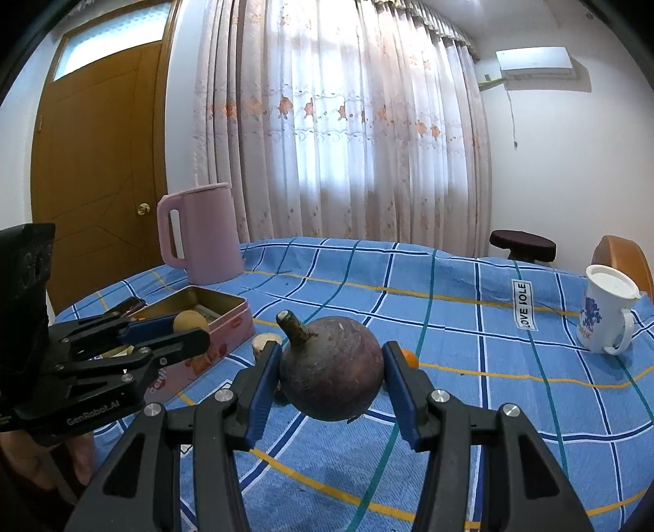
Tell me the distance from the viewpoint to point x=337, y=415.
9.5 cm.
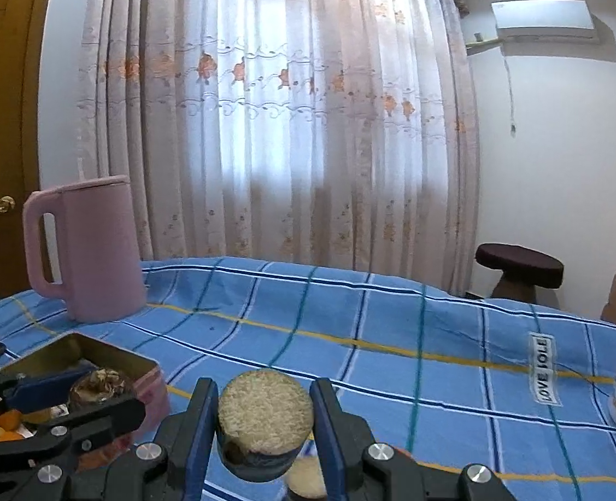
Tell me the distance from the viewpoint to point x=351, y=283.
43.7 cm.
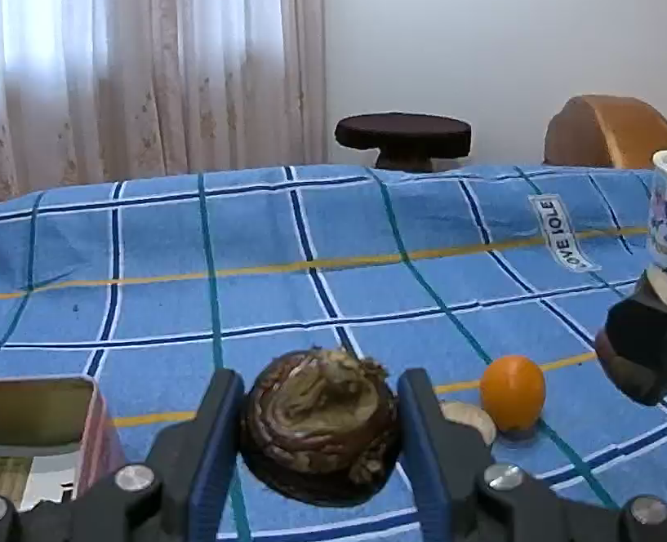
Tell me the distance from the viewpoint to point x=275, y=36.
198.1 cm.
